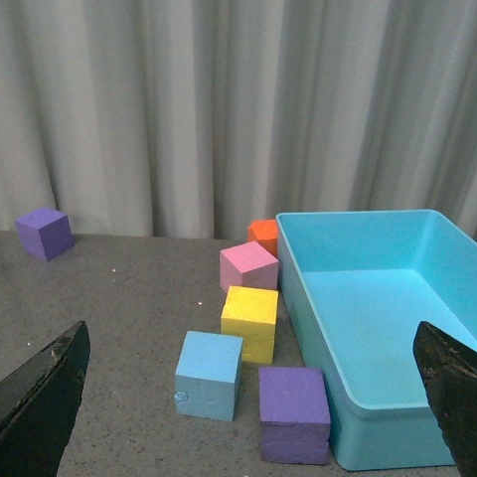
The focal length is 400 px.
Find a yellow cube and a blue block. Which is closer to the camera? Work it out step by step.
Yellow cube: at (248, 313), depth ≈ 44.3 cm
Blue block: at (207, 373), depth ≈ 37.5 cm
Comparison: 37.5 < 44.3
Answer: blue block
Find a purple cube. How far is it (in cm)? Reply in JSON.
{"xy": [44, 229], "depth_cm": 63.0}
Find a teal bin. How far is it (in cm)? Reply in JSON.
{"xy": [366, 275], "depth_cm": 60.7}
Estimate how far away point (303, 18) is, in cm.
57.2
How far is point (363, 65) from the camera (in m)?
0.582
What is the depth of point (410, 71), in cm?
61.8
